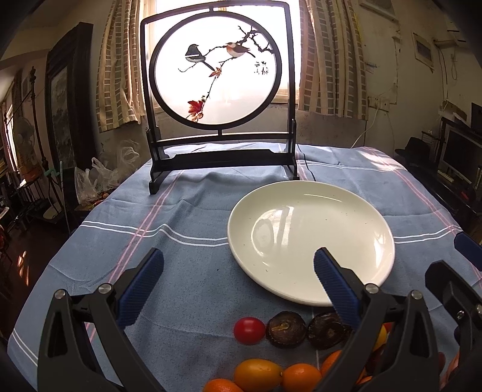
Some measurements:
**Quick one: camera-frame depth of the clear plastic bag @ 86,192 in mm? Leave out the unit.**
864

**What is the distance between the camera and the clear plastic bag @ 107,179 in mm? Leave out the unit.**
973

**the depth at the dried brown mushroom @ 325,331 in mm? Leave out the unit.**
128

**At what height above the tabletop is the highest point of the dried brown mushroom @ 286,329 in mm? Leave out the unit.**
21

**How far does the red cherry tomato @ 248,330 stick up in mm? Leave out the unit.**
22

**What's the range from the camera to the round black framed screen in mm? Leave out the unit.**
334

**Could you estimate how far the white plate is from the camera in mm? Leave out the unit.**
275

